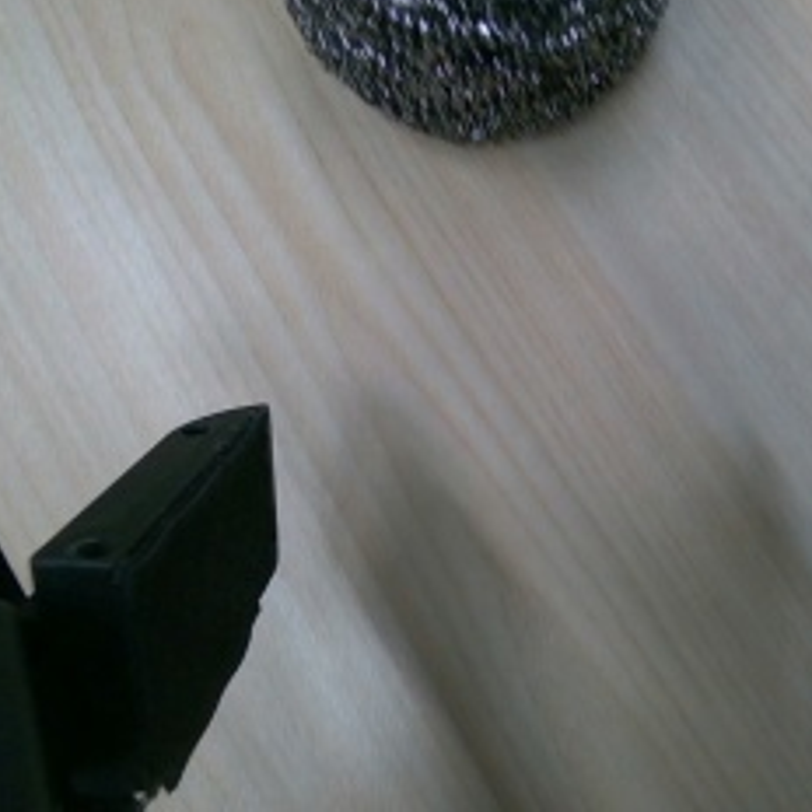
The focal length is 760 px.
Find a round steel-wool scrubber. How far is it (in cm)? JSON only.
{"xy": [481, 50], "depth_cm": 9.9}
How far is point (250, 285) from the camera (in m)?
0.125
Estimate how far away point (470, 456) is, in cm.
12.0
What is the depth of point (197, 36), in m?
0.129
